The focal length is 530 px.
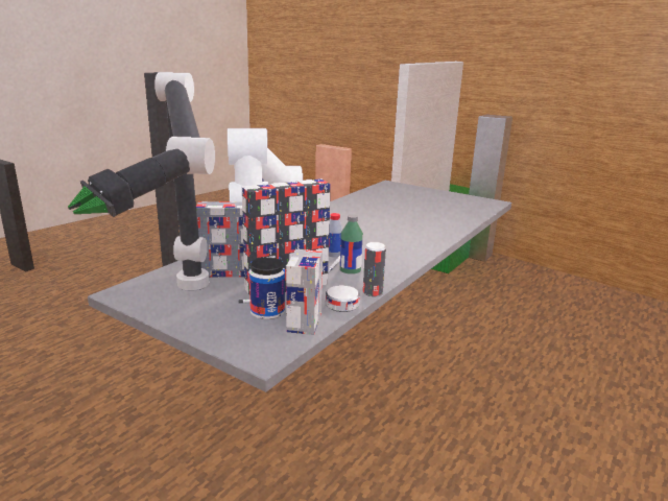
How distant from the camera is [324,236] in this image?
1.389 metres

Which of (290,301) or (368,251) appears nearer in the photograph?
(290,301)

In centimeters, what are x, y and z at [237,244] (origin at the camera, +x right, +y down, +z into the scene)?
(-26.3, -1.6, 143.6)

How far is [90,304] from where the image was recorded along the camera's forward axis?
1.340m

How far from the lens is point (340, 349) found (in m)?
2.677

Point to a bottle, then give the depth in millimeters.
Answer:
(351,246), 1487 millimeters

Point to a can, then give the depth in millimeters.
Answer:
(342, 299), 1292 millimeters

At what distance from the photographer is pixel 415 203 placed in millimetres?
2208

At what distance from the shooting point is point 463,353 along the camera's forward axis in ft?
8.807

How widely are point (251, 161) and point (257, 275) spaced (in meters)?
0.507

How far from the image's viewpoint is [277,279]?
1220mm

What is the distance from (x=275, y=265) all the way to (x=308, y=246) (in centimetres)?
17.1

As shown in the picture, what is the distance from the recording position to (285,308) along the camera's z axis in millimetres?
1311

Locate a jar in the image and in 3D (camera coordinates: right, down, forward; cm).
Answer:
(267, 288), at (-15.3, 8.8, 121.9)

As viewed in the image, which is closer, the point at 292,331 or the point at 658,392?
the point at 292,331

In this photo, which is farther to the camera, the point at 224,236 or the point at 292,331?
the point at 224,236

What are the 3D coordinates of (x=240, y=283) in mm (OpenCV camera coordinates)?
(-255, 89, 1436)

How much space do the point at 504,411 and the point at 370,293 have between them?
1225 millimetres

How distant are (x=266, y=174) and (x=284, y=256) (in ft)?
1.545

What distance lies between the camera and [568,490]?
1886mm
